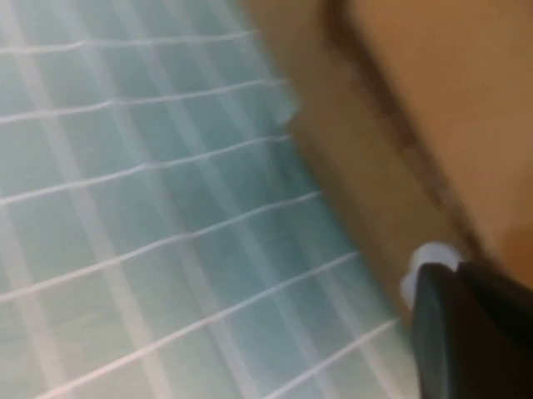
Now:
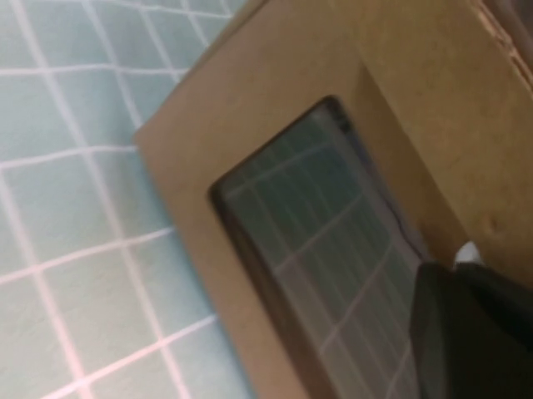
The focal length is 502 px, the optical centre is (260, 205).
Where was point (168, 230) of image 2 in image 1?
[313, 194]
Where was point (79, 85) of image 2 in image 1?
[241, 98]
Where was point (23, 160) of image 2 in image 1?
[217, 151]
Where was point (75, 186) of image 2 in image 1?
[249, 167]
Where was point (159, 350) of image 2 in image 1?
[319, 273]
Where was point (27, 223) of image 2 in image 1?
[226, 191]
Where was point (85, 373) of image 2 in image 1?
[275, 284]
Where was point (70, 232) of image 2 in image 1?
[252, 196]
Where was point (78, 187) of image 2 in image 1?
[251, 167]
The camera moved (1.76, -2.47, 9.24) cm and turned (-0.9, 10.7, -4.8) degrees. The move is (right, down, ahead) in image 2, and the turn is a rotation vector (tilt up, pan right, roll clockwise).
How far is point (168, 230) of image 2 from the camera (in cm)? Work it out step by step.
Match in image 1: (313, 194)
Lens distortion: small
With the camera's turn undone = (313, 194) rotated by (0.9, -10.7, 4.8) degrees = (220, 187)
Disparity in x = 220 - 168 = 52 px
Pixels from centre = 220 - 260 = -40 px
Depth = (focal length * move right - pixels from centre * move ahead) / disparity = (502 * 1.76 - (-40) * 9.24) / 52 = (883.52 - (-369.6)) / 52 = 1253.12 / 52 = 24.1 cm
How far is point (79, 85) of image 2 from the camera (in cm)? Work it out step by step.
Match in image 1: (241, 98)
Lens distortion: small
With the camera's turn undone = (241, 98) rotated by (0.9, -10.7, 4.8) degrees = (155, 82)
Disparity in x = 155 - 79 = 76 px
Pixels from centre = 155 - 260 = -105 px
Depth = (focal length * move right - pixels from centre * move ahead) / disparity = (502 * 1.76 - (-105) * 9.24) / 76 = (883.52 - (-970.2)) / 76 = 1853.72 / 76 = 24.4 cm
